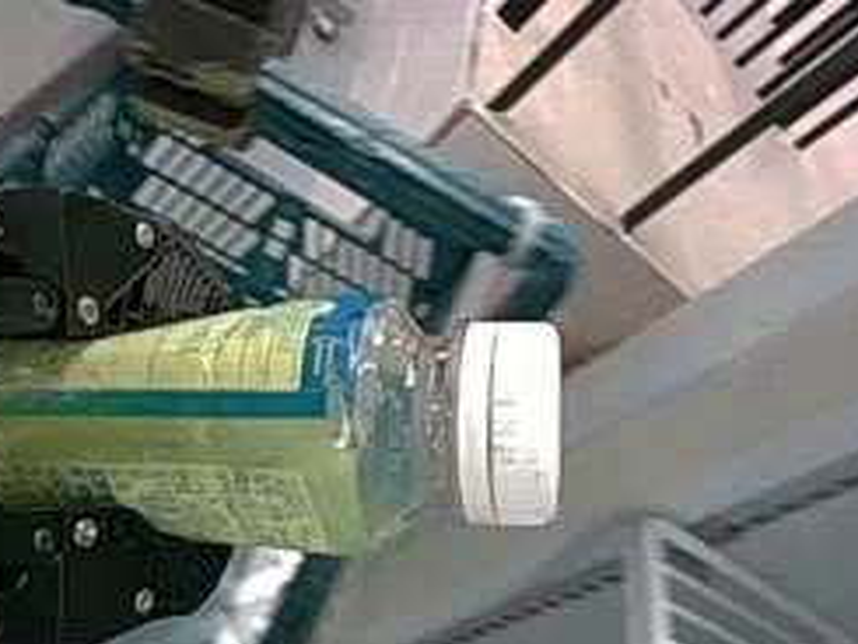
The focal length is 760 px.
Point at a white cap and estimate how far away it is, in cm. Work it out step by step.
Location: (509, 435)
Endpoints: (507, 323), (507, 523)
Apparent size = 523 - 323 = 200 px
Real size: about 3.9 cm
Depth = focal length * real size / apparent size = 760 * 3.9 / 200 = 14.8 cm
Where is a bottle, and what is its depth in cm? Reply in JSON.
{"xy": [288, 425], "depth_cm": 13.5}
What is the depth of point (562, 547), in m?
0.369
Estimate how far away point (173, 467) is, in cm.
14.3
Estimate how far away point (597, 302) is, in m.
1.225
